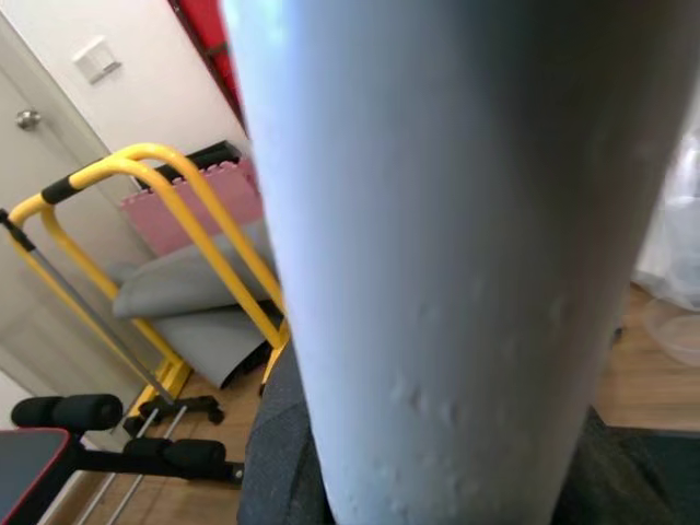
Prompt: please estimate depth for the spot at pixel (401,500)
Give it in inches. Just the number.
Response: 2.3

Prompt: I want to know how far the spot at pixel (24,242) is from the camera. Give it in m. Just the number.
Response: 1.049

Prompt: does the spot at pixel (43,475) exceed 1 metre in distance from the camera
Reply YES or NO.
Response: NO

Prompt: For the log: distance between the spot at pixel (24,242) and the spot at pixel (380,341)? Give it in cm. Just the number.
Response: 126.7

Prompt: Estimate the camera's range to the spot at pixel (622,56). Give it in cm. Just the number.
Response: 4.0

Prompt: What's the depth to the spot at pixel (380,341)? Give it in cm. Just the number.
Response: 5.0

